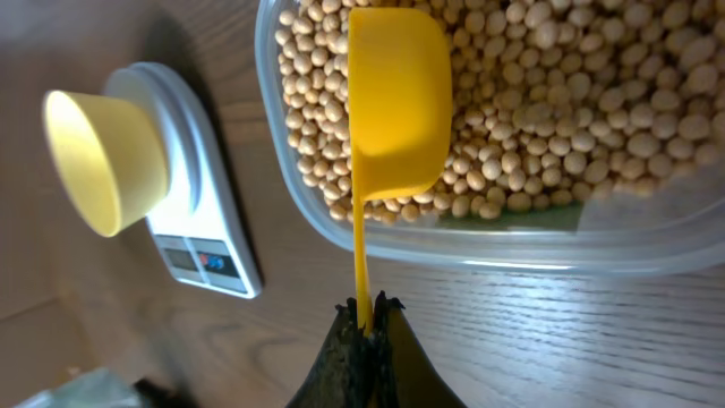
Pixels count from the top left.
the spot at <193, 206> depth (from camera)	12.4 inches
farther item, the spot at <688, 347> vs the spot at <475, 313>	the spot at <475, 313>
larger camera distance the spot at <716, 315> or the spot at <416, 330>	the spot at <416, 330>
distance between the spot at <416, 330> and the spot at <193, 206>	8.3 inches
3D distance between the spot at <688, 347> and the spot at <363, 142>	6.5 inches
